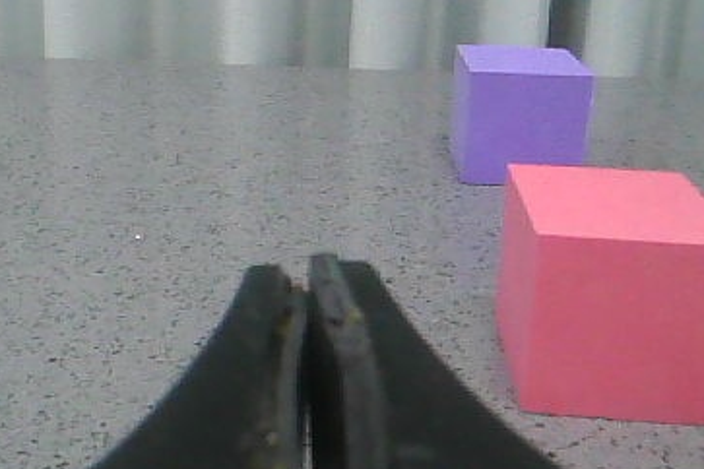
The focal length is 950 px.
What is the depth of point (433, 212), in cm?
44.9
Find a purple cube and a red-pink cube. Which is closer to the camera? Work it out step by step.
Purple cube: at (520, 95), depth: about 47.1 cm
Red-pink cube: at (619, 283), depth: about 28.2 cm
Comparison: 28.2 < 47.1
Closer to the camera: red-pink cube
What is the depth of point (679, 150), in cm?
54.8
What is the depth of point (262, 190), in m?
0.470
